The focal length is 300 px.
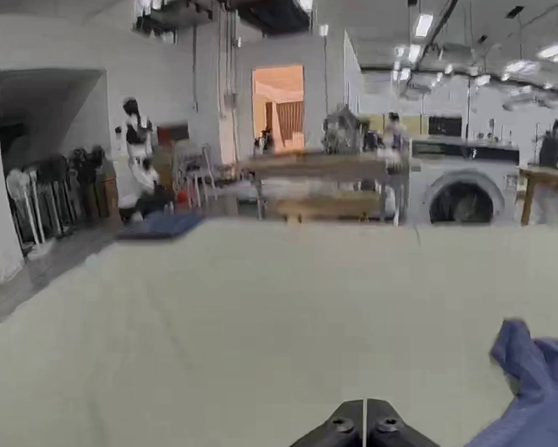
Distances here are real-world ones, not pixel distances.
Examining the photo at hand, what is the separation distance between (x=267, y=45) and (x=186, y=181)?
11.999 ft

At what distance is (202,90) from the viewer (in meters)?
5.924

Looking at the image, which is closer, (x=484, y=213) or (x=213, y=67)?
(x=484, y=213)

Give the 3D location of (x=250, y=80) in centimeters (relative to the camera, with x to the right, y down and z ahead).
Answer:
(-76.1, -311.9, 634.4)

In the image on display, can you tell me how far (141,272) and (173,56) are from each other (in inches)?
246.06

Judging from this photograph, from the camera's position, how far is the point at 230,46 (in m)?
5.989

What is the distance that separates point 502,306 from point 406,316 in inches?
7.68

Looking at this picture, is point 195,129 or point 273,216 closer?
point 273,216

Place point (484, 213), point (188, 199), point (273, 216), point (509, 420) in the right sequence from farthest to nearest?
1. point (188, 199)
2. point (273, 216)
3. point (484, 213)
4. point (509, 420)

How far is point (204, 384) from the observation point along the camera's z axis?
36.8 centimetres

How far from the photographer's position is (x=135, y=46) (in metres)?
4.610

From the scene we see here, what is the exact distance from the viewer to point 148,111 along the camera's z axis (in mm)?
5130

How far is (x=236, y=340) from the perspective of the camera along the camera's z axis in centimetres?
45.6

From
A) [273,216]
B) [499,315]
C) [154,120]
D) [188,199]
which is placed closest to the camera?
[499,315]

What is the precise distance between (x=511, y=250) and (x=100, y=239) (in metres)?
3.864

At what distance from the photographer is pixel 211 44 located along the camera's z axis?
221.25 inches

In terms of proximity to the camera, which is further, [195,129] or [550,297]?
[195,129]

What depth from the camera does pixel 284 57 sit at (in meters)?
6.014

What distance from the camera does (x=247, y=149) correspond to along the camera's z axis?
6709 mm

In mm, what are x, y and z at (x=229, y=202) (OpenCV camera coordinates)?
(-700, -296, 4331)

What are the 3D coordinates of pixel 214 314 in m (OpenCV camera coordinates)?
(-0.120, 0.158, 0.532)

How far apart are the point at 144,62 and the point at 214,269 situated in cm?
566.4

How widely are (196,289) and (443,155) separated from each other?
1.257 meters
